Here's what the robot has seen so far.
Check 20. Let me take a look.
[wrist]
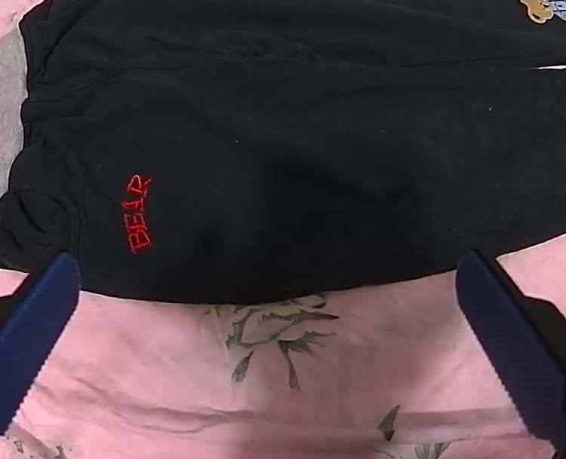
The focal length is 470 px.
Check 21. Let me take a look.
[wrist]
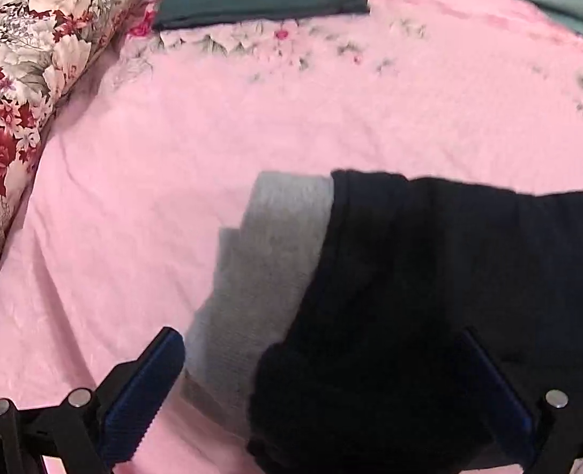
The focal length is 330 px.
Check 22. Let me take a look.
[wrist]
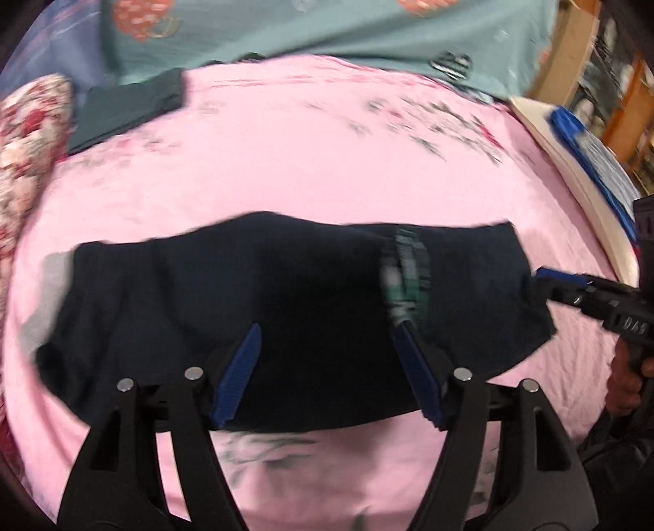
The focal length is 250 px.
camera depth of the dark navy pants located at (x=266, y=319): 6.2 in
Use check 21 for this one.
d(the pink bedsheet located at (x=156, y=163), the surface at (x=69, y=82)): 6.7 in
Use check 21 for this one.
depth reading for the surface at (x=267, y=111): 9.5 in
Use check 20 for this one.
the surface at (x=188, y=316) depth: 10.9 in
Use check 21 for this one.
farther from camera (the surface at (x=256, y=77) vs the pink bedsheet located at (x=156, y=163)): The surface at (x=256, y=77)
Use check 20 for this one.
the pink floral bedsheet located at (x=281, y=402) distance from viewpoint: 10.2 in
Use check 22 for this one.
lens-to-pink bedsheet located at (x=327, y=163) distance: 11.0 in
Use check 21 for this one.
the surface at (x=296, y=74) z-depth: 10.4 in
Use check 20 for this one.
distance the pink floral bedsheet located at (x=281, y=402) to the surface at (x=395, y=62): 10.0 in
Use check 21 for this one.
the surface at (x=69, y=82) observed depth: 9.9 in
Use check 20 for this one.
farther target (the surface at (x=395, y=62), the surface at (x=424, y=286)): The surface at (x=395, y=62)
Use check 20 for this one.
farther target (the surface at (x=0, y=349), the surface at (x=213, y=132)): The surface at (x=213, y=132)
